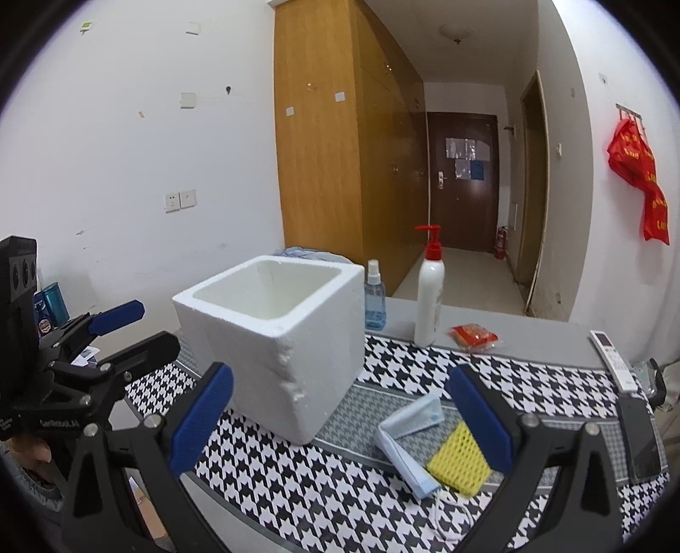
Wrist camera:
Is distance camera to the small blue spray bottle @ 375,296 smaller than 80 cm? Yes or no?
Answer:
yes
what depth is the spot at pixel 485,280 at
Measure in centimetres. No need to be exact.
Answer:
254 cm
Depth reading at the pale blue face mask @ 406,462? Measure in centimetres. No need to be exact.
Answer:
20 cm
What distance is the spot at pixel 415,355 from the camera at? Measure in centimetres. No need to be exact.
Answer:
41 cm
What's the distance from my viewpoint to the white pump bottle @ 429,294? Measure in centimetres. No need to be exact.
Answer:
38 cm
